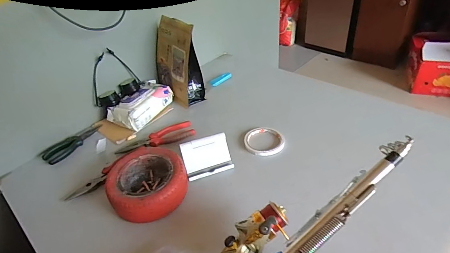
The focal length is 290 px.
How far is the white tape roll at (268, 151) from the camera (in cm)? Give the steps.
Edges: (243, 141), (285, 141)
Real size across the view ≈ 9.8 cm
Size in the image = 285 - 243 = 42 px
Depth = focal length * real size / size in the image = 290 * 9.8 / 42 = 67.7 cm
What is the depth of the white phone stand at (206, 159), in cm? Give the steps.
Edges: (184, 163), (229, 150)
Real size across the view ≈ 10.0 cm
Size in the image = sqrt((229 - 184)^2 + (163 - 150)^2) = 47 px
Depth = focal length * real size / size in the image = 290 * 10.0 / 47 = 61.7 cm
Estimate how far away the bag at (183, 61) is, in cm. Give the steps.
Edges: (168, 16), (185, 107)
Real size across the view ≈ 25.3 cm
Size in the image = sqrt((185 - 168)^2 + (107 - 16)^2) = 93 px
Depth = focal length * real size / size in the image = 290 * 25.3 / 93 = 78.9 cm
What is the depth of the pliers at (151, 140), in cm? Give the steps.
Edges: (115, 154), (191, 128)
Real size across the view ≈ 19.8 cm
Size in the image = sqrt((191 - 115)^2 + (154 - 128)^2) = 80 px
Depth = focal length * real size / size in the image = 290 * 19.8 / 80 = 71.8 cm
